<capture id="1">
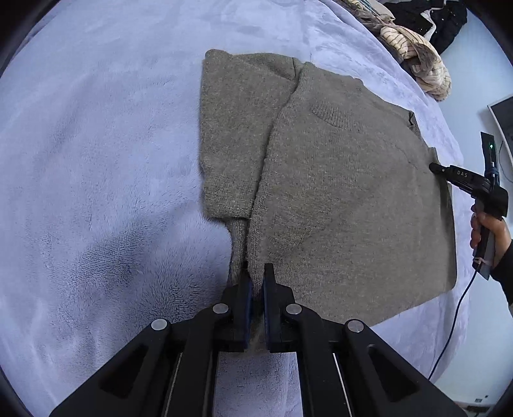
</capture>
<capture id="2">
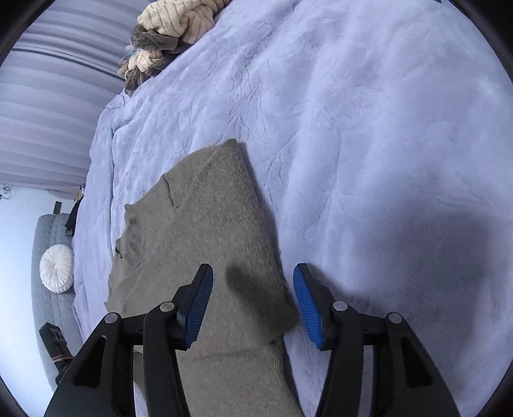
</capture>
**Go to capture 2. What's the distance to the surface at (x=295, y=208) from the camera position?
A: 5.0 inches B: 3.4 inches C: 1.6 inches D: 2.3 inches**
A: 5.0 inches

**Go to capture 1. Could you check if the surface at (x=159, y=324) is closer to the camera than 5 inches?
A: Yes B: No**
A: Yes

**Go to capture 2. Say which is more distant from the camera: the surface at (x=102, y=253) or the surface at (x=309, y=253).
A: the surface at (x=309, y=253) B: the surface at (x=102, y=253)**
B: the surface at (x=102, y=253)

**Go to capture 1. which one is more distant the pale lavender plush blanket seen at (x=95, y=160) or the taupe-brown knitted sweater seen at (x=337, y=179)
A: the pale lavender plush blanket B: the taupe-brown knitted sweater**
B: the taupe-brown knitted sweater

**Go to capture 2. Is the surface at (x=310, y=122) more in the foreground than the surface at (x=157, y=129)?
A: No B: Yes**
B: Yes

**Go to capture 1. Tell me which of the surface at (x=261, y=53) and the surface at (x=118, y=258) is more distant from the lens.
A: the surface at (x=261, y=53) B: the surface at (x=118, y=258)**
A: the surface at (x=261, y=53)

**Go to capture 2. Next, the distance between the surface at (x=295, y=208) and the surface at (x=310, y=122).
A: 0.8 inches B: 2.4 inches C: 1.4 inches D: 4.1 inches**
B: 2.4 inches

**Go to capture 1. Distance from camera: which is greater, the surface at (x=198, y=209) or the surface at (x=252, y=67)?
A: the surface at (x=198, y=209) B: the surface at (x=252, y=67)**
B: the surface at (x=252, y=67)

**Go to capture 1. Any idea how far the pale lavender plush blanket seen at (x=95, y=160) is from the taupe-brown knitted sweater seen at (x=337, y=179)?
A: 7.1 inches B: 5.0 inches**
A: 7.1 inches

